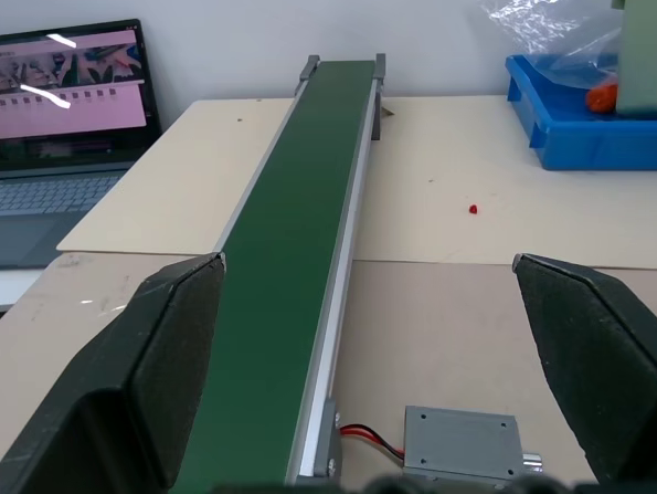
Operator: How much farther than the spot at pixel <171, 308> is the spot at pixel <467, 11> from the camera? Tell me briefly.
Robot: Depth difference is 53.1 centimeters.
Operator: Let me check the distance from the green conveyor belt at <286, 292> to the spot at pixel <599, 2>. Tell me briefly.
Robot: Best guess: 56.8 centimeters.
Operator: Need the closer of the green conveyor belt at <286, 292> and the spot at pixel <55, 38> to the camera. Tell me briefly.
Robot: That would be the green conveyor belt at <286, 292>.
